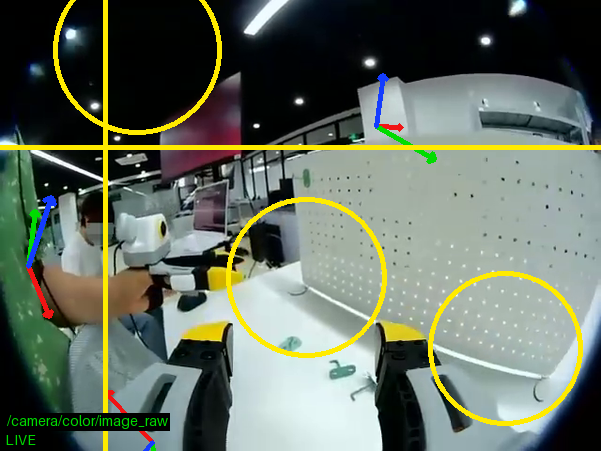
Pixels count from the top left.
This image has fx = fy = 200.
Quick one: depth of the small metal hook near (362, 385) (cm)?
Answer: ~24cm.
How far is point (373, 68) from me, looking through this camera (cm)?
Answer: ~214cm.
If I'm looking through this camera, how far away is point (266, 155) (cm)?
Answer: ~534cm.
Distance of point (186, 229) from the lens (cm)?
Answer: ~353cm.
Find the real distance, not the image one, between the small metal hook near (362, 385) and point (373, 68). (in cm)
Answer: ~351cm.
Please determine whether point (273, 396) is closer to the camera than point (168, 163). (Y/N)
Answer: Y.
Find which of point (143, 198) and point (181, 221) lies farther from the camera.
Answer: Point (143, 198).
